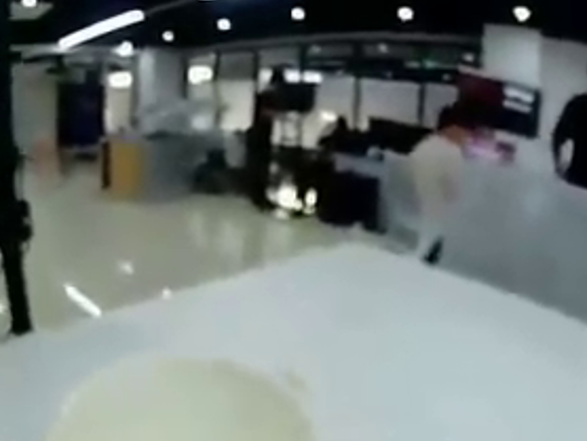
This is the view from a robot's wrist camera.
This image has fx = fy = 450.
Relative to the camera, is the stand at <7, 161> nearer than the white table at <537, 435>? No.
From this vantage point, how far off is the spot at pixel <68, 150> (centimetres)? Close to 530.4cm.
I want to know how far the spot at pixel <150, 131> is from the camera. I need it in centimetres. I'd estimate 531.0cm.
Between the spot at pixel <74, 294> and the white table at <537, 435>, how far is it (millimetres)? The distance is about 2750mm.
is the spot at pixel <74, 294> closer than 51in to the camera No.
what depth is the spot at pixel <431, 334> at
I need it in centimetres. Estimated at 65.8cm.
